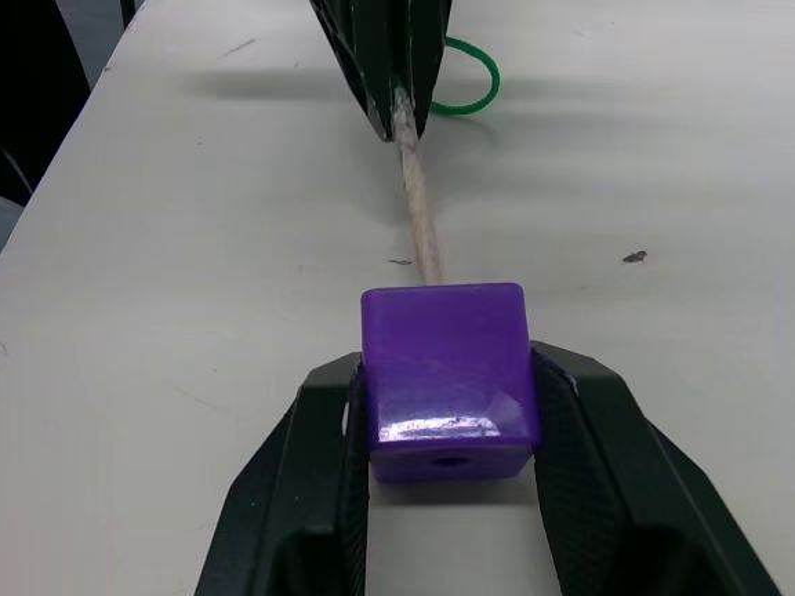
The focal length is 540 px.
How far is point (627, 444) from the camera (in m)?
0.065
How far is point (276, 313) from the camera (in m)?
0.122
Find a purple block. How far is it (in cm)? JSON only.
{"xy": [446, 351], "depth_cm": 8.9}
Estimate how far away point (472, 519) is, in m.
0.098
